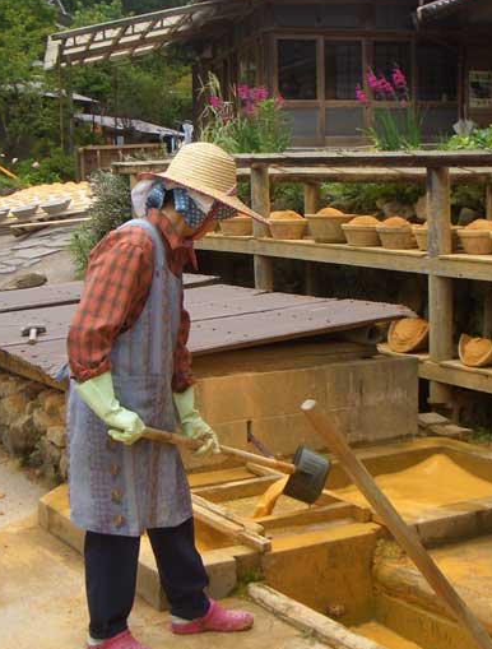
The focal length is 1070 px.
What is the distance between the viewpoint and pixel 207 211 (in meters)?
3.72

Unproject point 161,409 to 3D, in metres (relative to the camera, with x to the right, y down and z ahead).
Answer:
(-0.30, 0.30, 3.74)

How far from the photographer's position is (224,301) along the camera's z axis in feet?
25.3

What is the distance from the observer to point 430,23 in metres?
18.5

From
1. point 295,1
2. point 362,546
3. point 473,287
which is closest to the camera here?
point 362,546

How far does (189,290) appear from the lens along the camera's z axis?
28.1 ft

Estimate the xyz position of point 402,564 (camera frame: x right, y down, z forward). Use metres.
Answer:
(0.69, 1.07, 4.74)

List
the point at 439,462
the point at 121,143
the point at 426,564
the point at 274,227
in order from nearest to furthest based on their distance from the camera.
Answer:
the point at 426,564, the point at 439,462, the point at 274,227, the point at 121,143

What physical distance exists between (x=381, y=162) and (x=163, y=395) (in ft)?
13.6

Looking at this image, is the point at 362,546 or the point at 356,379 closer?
the point at 362,546

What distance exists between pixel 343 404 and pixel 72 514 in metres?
2.94

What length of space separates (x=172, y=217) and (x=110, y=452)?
84cm

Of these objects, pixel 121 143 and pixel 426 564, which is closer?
pixel 426 564

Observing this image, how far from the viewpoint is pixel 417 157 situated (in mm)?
6973

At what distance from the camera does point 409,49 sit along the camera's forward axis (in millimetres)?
18769

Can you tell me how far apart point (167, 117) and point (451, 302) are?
28.6m

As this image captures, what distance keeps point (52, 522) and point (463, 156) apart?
335 cm

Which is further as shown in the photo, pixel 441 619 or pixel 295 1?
pixel 295 1

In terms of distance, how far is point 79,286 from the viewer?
977 cm

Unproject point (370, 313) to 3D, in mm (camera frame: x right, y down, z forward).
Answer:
(772, -70, 6657)

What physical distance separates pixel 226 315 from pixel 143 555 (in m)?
2.81

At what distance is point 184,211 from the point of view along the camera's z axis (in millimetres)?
3698

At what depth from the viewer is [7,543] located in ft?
17.0
